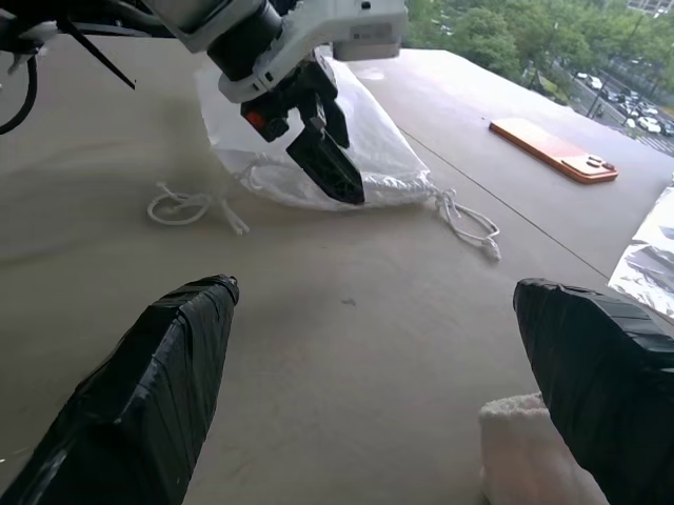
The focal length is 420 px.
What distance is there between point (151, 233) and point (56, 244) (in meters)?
0.052

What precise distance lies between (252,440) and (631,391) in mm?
142

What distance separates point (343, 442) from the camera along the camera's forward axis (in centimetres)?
17.4

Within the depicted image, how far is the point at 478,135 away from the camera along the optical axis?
0.527 metres

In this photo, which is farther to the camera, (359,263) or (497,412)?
(359,263)

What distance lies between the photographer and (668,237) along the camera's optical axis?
0.365m

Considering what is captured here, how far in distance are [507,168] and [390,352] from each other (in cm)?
32.5

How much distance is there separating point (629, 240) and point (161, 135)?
1.384 feet

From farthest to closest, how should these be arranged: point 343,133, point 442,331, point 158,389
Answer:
point 343,133
point 442,331
point 158,389

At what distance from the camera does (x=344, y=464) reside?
167 mm

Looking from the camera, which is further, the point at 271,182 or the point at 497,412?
the point at 271,182

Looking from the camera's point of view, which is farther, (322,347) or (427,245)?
(427,245)

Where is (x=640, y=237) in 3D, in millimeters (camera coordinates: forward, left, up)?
(366, -276, 13)

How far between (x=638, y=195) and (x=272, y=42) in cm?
44.4

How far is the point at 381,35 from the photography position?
0.235 metres

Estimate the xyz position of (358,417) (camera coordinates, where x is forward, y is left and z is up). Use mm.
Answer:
(185, -12, -74)

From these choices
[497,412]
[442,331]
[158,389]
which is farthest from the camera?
[442,331]

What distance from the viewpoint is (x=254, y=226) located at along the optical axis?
0.929ft

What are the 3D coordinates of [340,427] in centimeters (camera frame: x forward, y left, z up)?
(17.9, -0.4, -7.7)

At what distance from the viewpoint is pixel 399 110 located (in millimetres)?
544

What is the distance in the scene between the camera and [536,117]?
0.636 metres

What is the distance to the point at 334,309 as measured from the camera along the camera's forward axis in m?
0.236

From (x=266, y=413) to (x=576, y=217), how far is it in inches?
13.69
